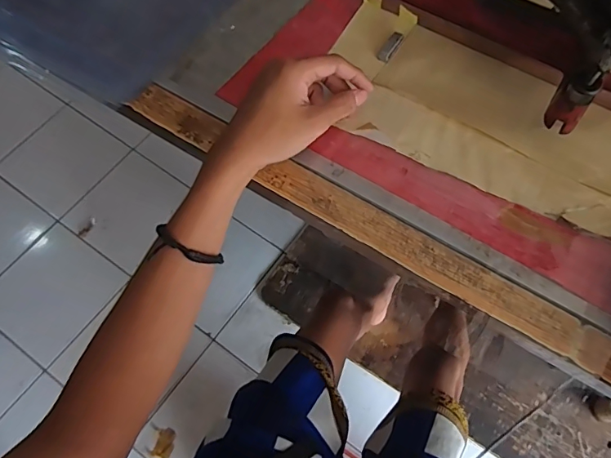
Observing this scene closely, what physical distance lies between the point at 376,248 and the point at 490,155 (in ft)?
0.442

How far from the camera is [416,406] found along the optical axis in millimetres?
613

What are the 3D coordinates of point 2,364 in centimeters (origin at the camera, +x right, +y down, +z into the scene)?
(-75.9, 34.4, 127.0)

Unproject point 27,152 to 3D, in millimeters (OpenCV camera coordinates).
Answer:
(-830, -238, 1494)

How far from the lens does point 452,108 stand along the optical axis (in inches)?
16.05

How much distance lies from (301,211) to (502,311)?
0.184 meters

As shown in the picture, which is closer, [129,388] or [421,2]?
[129,388]

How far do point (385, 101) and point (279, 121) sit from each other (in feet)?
0.370

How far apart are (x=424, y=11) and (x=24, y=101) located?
68.26 inches

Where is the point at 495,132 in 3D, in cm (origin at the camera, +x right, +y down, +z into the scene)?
(17.6, -8.9, 39.4)

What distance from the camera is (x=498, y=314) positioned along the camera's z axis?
1.114ft

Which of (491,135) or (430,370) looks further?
(430,370)

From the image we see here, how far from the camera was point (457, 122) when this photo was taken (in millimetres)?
402

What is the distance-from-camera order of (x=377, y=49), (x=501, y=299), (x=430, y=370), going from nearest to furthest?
(x=501, y=299) → (x=377, y=49) → (x=430, y=370)

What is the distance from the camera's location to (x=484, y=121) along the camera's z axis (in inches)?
15.73

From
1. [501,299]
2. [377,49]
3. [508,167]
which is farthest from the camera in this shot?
[377,49]

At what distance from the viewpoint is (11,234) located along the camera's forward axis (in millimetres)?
1451

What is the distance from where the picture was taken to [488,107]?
0.404 meters

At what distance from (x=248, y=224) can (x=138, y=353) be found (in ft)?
2.957

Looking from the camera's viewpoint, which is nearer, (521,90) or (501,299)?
(501,299)

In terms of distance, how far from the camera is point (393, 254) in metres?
0.365

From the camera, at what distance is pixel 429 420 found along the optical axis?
1.943 feet

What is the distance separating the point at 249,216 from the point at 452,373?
738 millimetres
